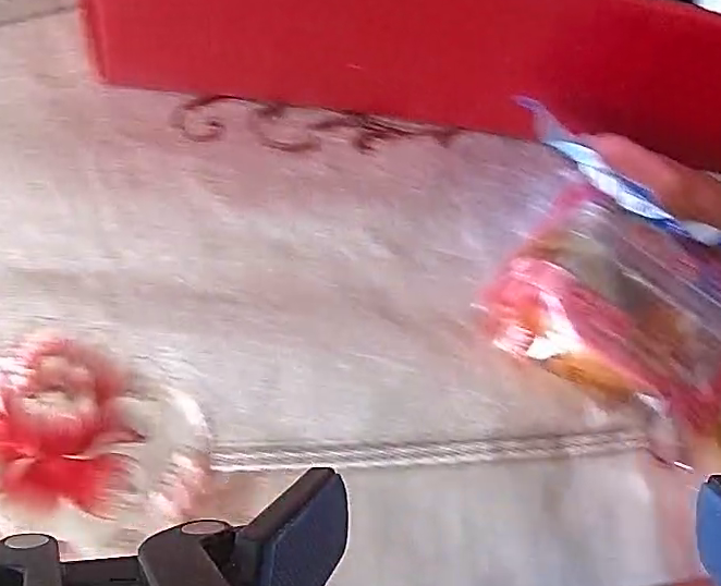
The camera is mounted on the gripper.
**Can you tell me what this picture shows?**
It's a blurry close-up of a hand holding a clear plastic bag with colourful contents over a pale patterned cloth, next to a large red box-like object, with dark gripper parts at the bottom edge.

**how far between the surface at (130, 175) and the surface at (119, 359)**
~60 mm

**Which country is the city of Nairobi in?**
Nairobi is in Kenya.

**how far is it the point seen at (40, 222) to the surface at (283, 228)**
~74 mm

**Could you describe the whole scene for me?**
A pale fabric surface fills most of the view, decorated with a red flower on the left, dark curling lines near the top and a striped band across the lower part. A smooth red box-like object runs along the top, and on the right a hand holds a shiny clear bag with pink and orange-brown contents and a blue and white top edge. Black and blue gripper parts poke in from the bottom, and motion blur softens much of the picture.

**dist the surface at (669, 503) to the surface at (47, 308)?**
~181 mm

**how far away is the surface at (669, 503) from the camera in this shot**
~209 mm

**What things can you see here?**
A pale cloth with floral decoration, a red box-like object, a clear plastic bag, part of a hand and some dark gripper parts.

